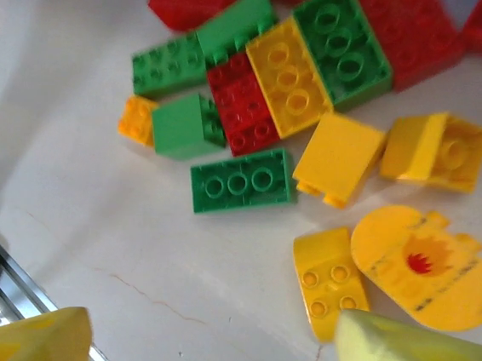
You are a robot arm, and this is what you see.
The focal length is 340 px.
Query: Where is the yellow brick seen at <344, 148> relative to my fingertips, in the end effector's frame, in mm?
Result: Shift 66 mm right, 22 mm up and 95 mm forward.
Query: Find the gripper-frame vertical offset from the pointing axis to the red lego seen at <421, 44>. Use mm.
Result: 69 mm up.
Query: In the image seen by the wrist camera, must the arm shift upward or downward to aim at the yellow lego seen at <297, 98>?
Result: The gripper should go up.
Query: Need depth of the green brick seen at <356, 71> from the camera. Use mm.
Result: Roughly 179 mm from the viewpoint.
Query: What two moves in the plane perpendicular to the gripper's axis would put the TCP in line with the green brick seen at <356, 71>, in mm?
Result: The in-plane displacement from the gripper axis to the green brick seen at <356, 71> amounts to 77 mm right and 56 mm up.
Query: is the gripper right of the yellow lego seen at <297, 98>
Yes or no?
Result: No.
